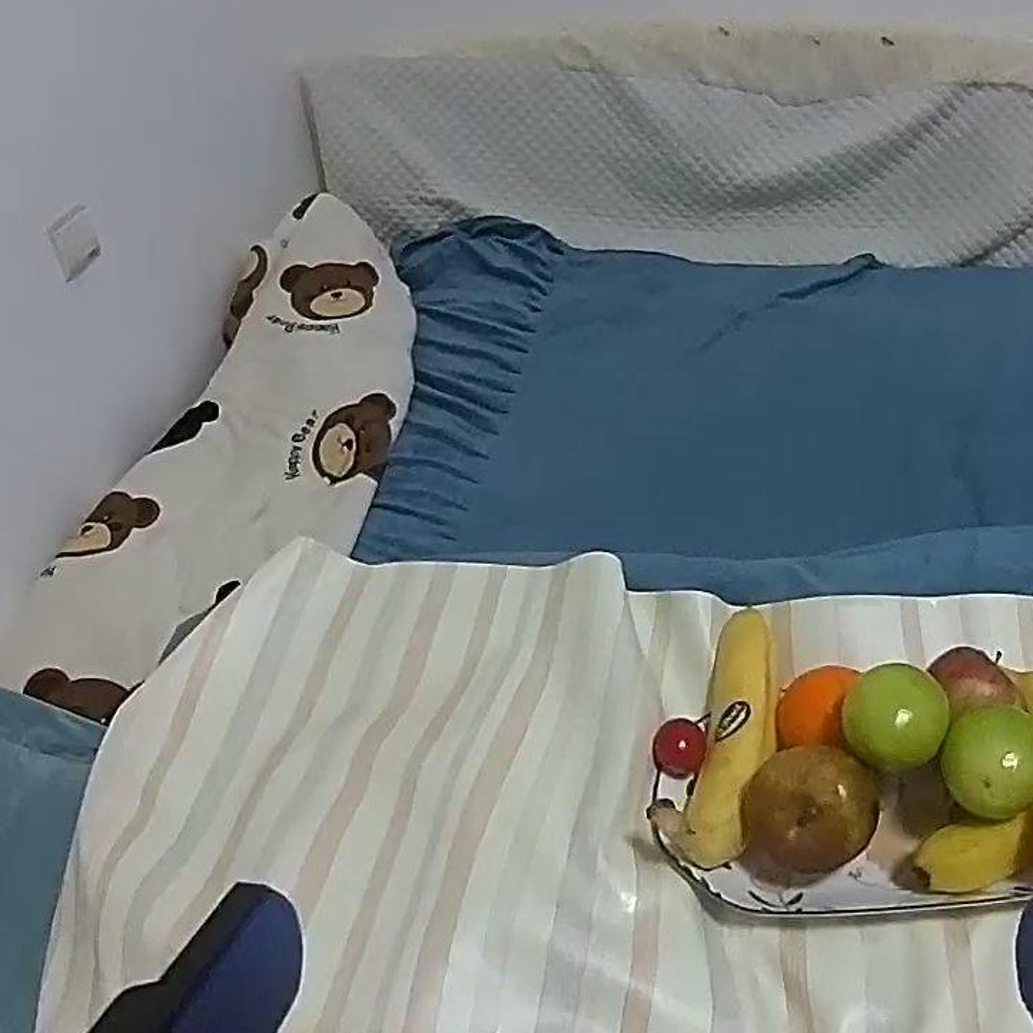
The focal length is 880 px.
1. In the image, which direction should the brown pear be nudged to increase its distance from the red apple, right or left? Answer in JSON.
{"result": "left"}
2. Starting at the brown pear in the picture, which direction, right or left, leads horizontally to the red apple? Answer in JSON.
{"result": "right"}
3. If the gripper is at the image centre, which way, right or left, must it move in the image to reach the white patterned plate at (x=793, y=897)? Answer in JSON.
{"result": "right"}
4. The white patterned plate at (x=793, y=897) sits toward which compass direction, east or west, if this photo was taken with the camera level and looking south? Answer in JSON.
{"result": "west"}
